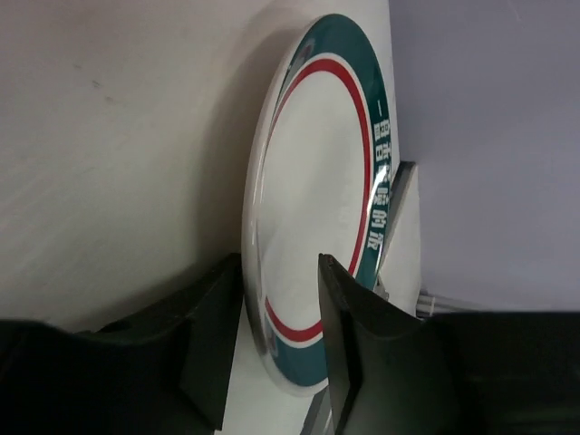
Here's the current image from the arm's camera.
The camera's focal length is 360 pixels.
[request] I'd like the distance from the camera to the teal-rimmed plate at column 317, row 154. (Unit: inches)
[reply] ~7.6 inches.
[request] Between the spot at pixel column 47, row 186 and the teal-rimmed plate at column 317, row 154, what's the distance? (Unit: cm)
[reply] ~13.5 centimetres.
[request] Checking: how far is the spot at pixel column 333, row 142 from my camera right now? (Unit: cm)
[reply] ~21.2 centimetres.
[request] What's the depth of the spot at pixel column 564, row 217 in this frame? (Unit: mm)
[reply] ~454 millimetres.
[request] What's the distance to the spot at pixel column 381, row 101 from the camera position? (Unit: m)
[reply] ~0.244 metres.
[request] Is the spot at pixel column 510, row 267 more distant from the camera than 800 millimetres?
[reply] No.
